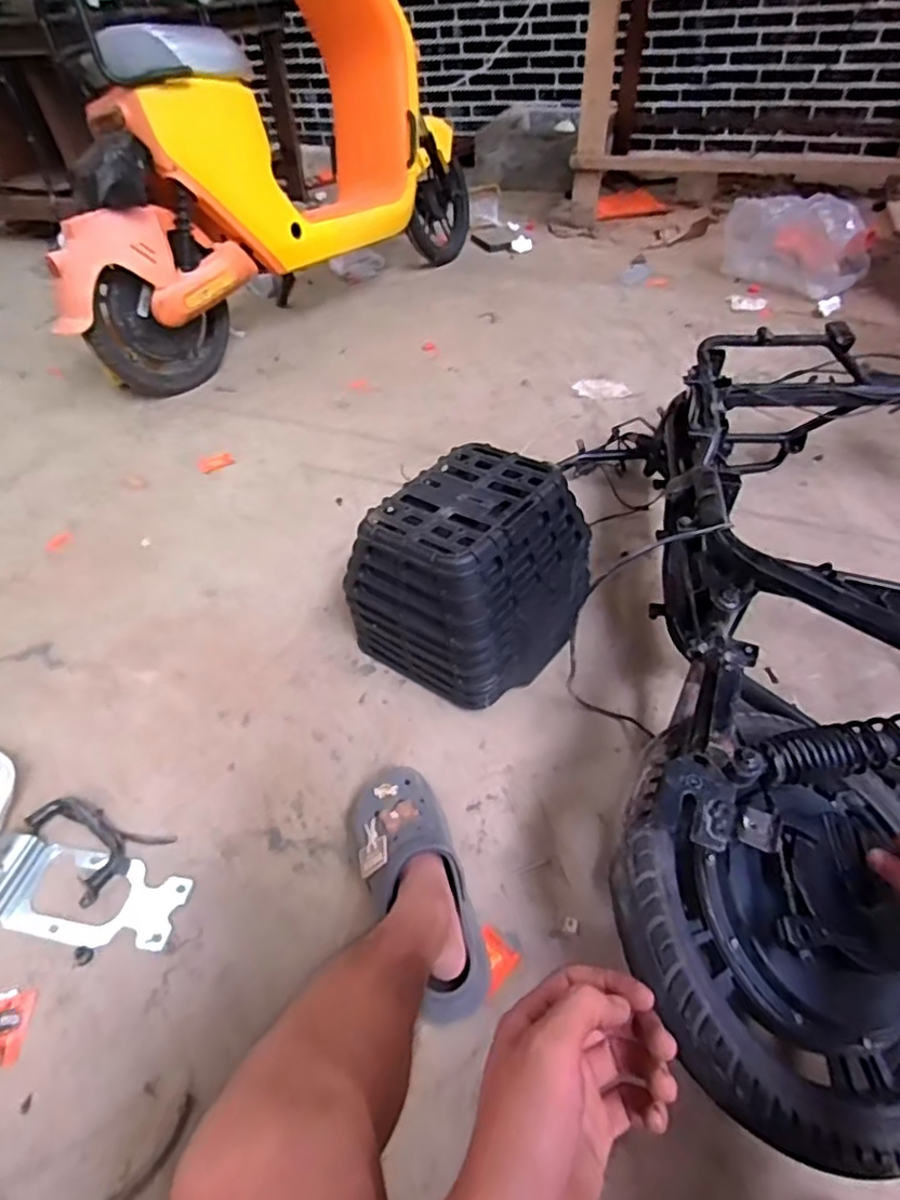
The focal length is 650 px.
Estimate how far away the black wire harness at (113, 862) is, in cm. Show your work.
Endpoints: (81, 908), (174, 837)
Physical size: about 14.4 cm
Size in pixels = sqrt((174 - 81)^2 + (908 - 837)^2) = 117 px
Distance from the camera = focal length * physical size / size in pixels = 650 * 14.4 / 117 = 80.0 cm
